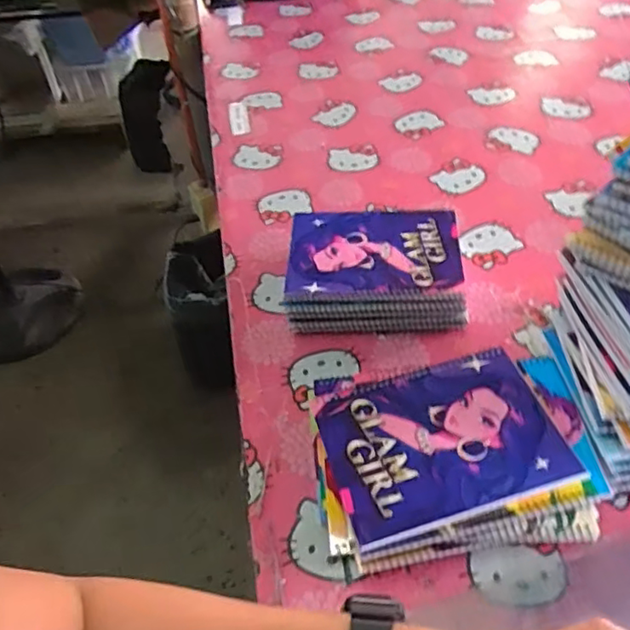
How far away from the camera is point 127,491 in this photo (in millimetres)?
1567

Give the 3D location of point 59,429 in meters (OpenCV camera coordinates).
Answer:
(-0.711, 0.318, 1.697)

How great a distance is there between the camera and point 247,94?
1.13 m

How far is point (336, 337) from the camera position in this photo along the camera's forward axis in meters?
0.70

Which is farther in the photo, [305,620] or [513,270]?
[513,270]

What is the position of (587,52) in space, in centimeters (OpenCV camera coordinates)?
(50.7, -48.9, 113.8)

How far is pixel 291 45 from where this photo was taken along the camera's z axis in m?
1.24

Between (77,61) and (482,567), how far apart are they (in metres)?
2.67

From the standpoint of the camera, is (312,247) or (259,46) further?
(259,46)

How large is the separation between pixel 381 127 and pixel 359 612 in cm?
80.4

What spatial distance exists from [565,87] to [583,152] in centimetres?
24.3

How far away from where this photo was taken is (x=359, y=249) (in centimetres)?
71.3

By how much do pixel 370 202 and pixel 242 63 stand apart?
0.55 metres

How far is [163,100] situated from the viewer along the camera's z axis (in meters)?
2.05

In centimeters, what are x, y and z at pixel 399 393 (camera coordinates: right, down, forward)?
(7.9, 7.4, 57.3)

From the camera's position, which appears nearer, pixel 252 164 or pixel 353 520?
pixel 353 520

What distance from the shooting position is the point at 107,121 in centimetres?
252.3

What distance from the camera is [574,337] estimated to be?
57.0cm

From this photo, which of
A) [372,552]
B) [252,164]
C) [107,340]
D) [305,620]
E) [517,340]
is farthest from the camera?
[107,340]

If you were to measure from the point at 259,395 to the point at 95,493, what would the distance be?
3.666ft

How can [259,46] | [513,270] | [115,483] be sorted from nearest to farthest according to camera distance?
[513,270], [259,46], [115,483]

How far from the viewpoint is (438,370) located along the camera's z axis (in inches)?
23.20

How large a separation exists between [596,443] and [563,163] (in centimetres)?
50.7
